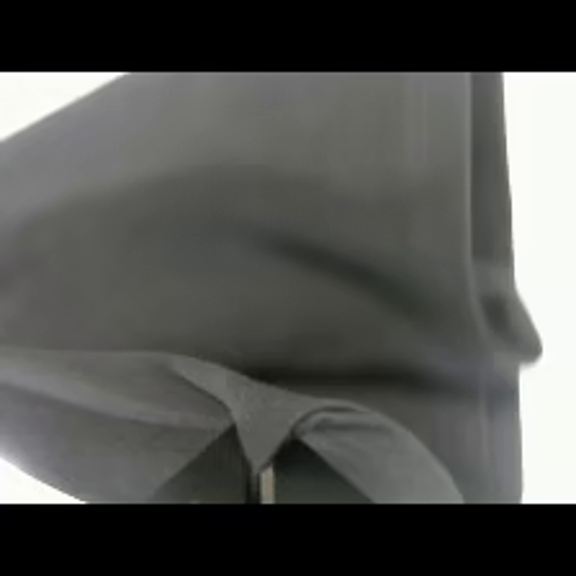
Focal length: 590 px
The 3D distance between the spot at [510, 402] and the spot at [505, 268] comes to 50 millimetres.
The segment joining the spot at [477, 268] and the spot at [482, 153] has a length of 40 millimetres.
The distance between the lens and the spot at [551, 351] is 205 millimetres.
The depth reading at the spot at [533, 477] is 219 millimetres.
